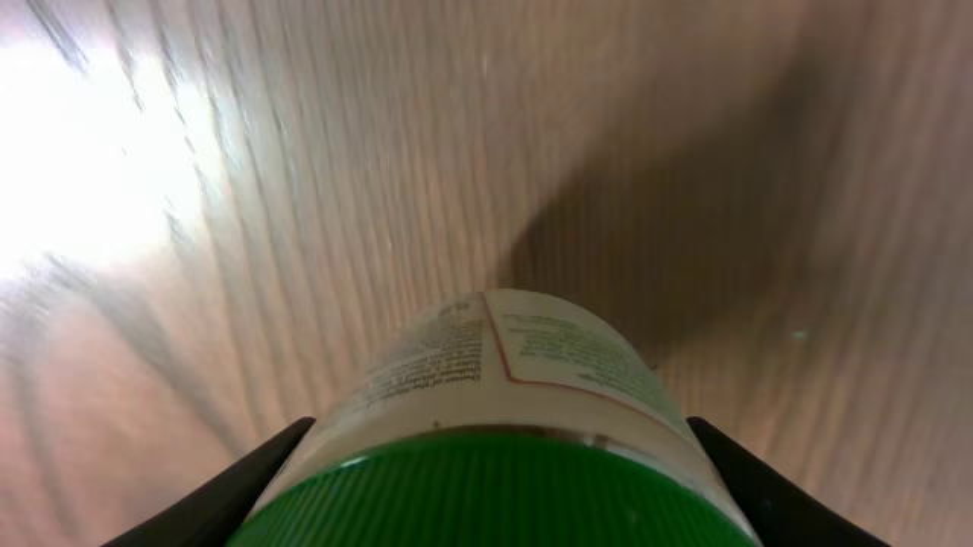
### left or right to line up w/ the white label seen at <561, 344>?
My answer: right.

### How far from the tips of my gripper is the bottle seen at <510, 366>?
Distance is 0.030 m.

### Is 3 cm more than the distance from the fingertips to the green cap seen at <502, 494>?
no

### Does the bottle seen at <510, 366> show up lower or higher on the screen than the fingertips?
The bottle seen at <510, 366> is higher in the picture.

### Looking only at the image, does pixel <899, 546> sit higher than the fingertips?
No.

